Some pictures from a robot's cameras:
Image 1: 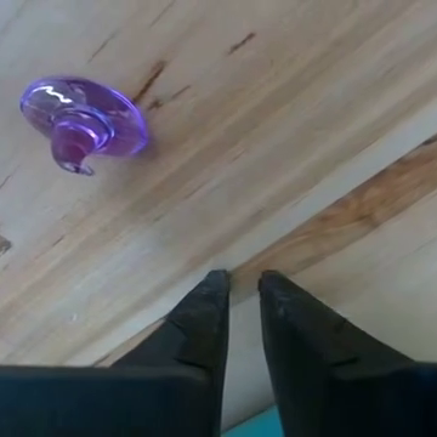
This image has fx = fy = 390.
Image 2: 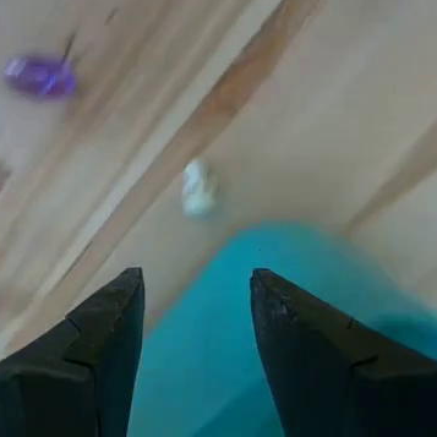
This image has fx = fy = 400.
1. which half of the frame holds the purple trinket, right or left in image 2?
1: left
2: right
1
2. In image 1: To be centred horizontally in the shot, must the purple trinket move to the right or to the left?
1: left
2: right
2
